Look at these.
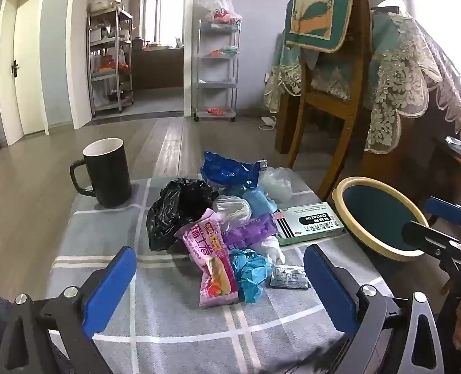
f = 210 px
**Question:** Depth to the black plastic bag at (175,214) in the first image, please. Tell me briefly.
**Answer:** Somewhere near 23.9 centimeters.

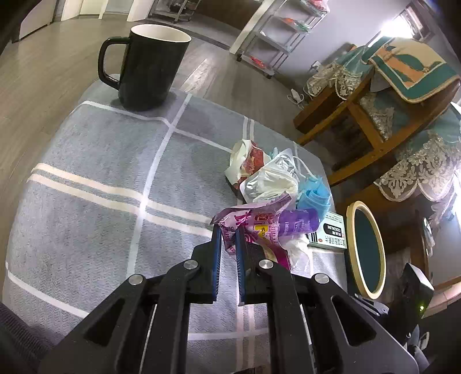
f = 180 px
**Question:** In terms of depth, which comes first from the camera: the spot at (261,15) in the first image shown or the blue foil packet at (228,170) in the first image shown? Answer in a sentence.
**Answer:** It's the blue foil packet at (228,170) in the first image shown.

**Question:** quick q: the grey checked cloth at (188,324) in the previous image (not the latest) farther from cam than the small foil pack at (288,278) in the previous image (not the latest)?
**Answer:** no

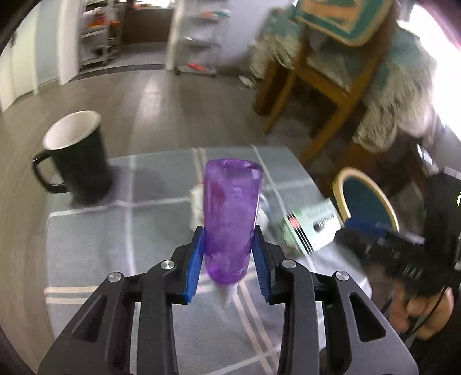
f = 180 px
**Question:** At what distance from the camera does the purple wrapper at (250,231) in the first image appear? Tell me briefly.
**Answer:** 27.6 centimeters.

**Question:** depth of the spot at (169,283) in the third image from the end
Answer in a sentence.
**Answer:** Its depth is about 23.9 centimeters.

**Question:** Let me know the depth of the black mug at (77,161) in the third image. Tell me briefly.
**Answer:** Looks like 15.0 centimeters.

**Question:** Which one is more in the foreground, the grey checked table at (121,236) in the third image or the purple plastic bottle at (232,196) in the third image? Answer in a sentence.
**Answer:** The purple plastic bottle is in front.

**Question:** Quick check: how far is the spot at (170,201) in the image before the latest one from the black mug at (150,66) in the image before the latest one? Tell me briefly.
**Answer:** Roughly 16.2 centimeters.

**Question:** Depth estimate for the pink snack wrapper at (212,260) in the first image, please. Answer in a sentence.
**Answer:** It's 24.0 centimeters away.

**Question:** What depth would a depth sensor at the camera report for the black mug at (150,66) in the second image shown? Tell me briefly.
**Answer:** 15.7 centimeters from the camera.

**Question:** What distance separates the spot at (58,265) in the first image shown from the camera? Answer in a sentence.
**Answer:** Its depth is about 22.2 centimeters.

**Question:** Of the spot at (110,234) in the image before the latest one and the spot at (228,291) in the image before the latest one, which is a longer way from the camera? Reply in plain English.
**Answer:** The spot at (228,291) in the image before the latest one, I'd say.

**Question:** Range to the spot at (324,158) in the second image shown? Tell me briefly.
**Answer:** 103.1 centimeters, roughly.

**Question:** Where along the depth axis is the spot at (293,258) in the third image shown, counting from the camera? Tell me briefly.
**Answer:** About 24.0 centimeters.

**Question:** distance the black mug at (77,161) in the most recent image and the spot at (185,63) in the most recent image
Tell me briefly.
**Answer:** Estimated: 155.4 centimeters.

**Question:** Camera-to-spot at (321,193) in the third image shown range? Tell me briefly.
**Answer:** 34.4 centimeters.

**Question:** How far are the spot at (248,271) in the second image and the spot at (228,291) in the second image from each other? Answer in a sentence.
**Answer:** My estimate is 11.1 centimeters.

